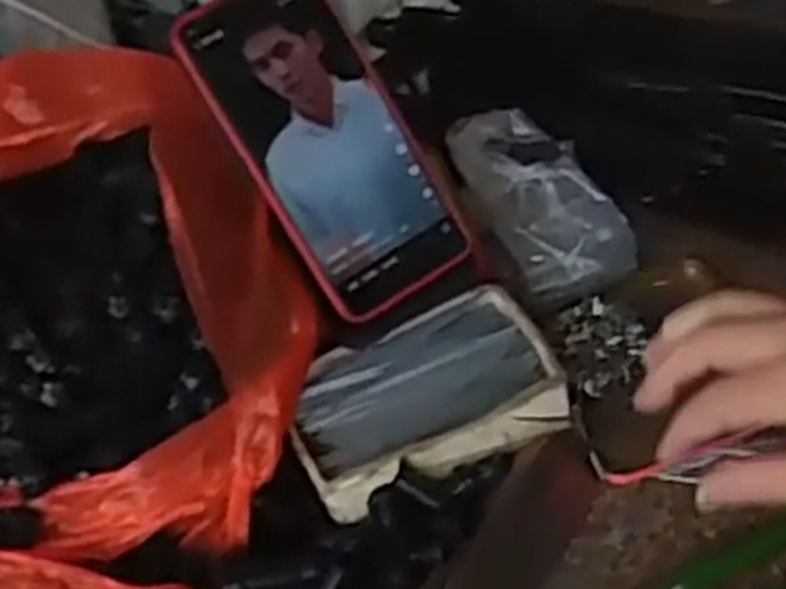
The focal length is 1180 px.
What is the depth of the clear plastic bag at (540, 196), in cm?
63.7
